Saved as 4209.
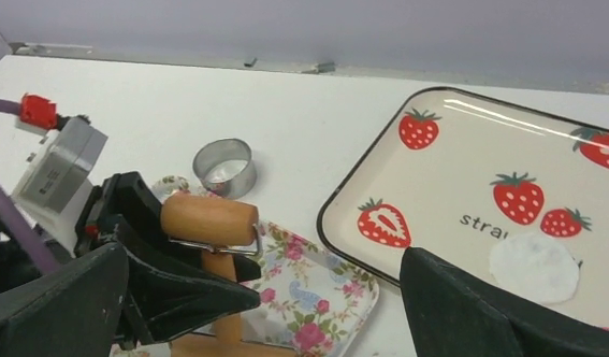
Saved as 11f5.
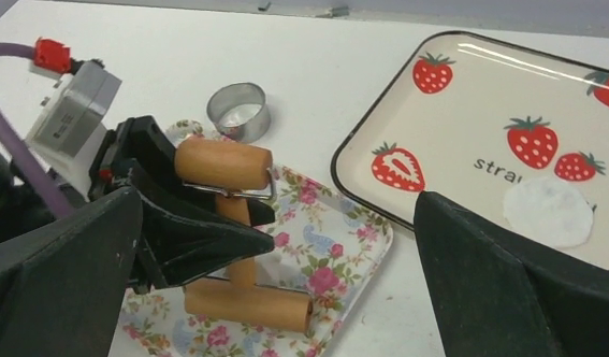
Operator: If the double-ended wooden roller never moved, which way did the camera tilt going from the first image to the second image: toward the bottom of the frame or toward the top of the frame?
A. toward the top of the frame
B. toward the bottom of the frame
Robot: B.
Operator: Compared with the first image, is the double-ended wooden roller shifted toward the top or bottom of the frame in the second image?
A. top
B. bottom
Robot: A.
